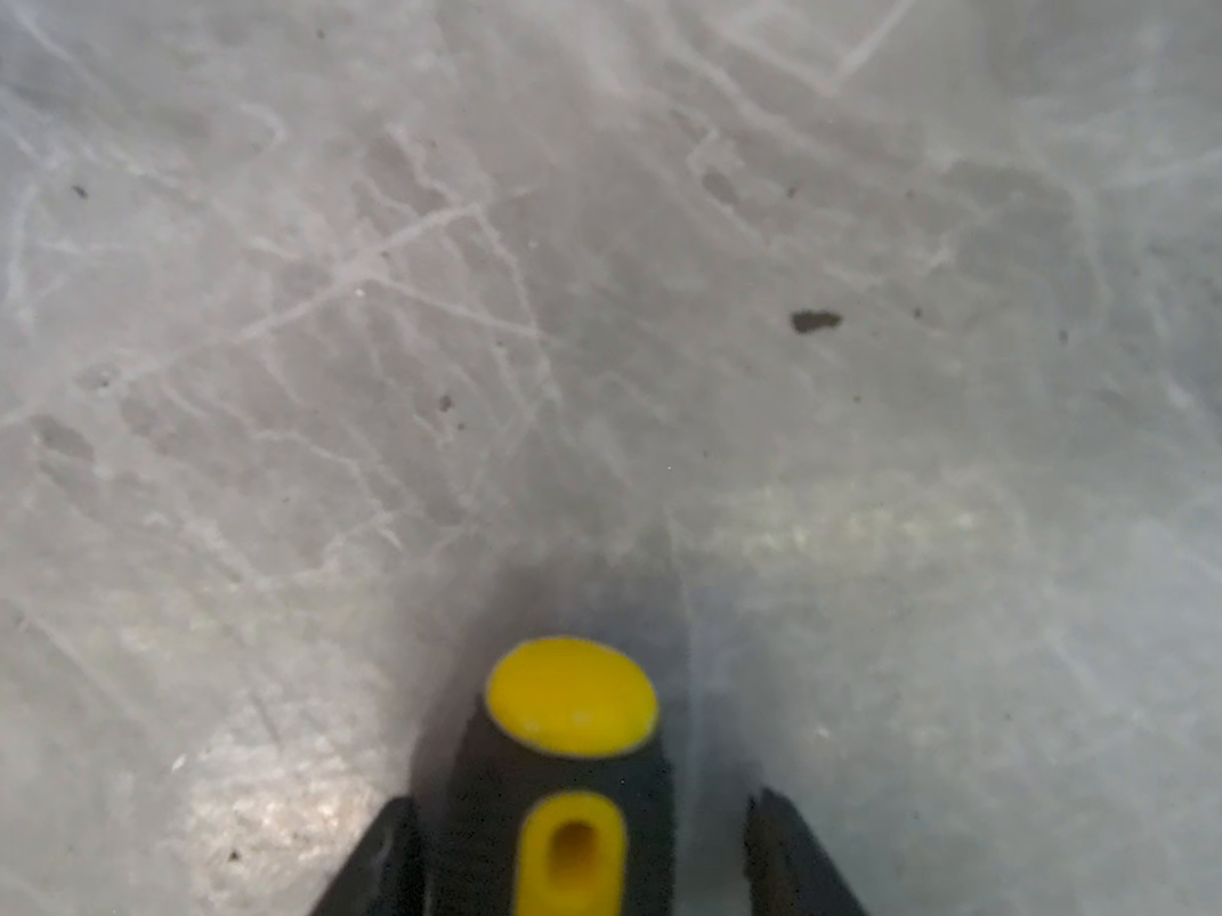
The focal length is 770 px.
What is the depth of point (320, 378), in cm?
9.1
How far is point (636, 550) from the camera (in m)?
0.094
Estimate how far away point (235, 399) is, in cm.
9.2
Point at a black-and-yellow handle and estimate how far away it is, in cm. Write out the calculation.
Pixel: (556, 843)
Endpoints: (433, 867), (672, 876)
Span in pixels = √((672 − 433)² + (876 − 867)²) = 239 px
True span ≈ 2.5 cm
Depth = focal length × true span / span in pixels = 770 × 2.5 / 239 = 8.1 cm
